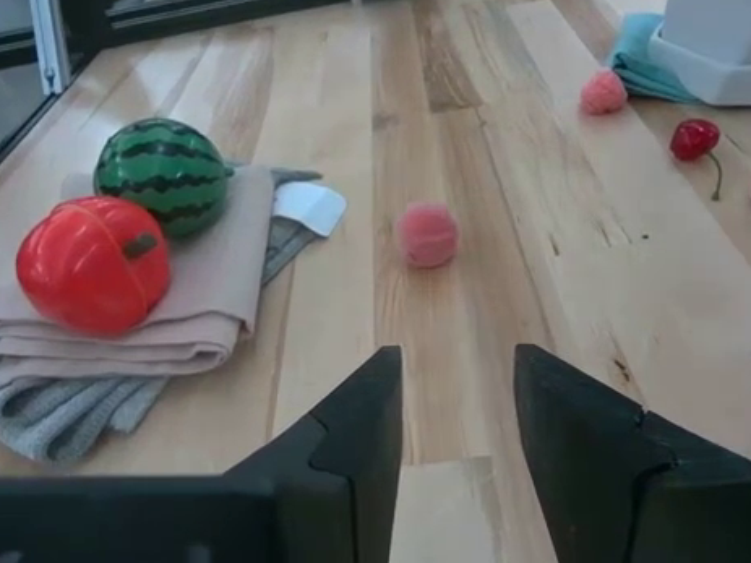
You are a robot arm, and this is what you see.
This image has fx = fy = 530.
Based on the photo, is the red tomato at pixel column 91, row 253 too wide to grip with fingers that open to 8 cm?
no
what's the camera-frame offset from the striped green melon at pixel column 159, row 171 to the red tomato at pixel column 91, row 253 (left/right, up/down, forward/back)?
left by 1.1 cm, down by 4.0 cm, back by 3.5 cm
